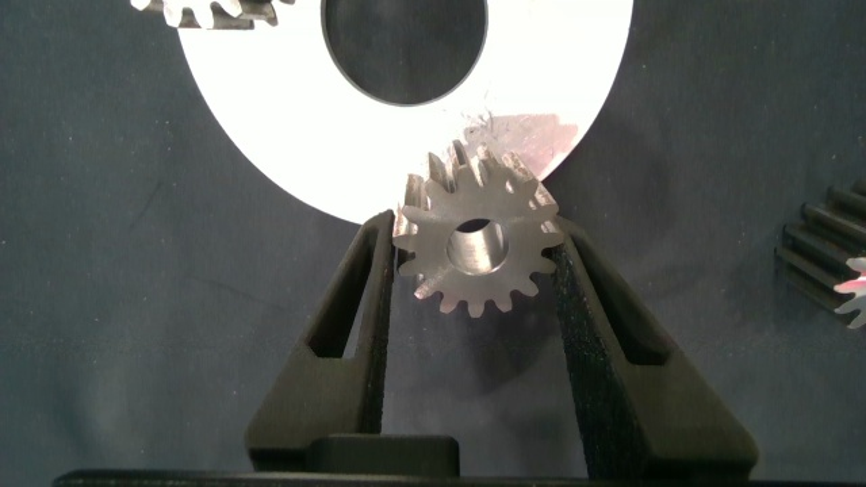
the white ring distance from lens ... 6 inches.
